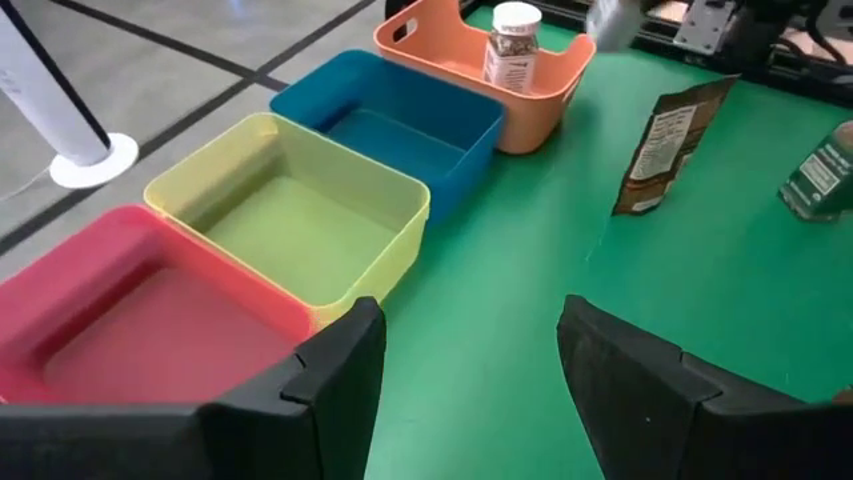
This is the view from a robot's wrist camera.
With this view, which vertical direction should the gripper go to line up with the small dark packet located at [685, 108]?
up

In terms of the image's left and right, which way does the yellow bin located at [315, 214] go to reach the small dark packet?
right

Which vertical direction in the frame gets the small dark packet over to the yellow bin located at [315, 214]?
down

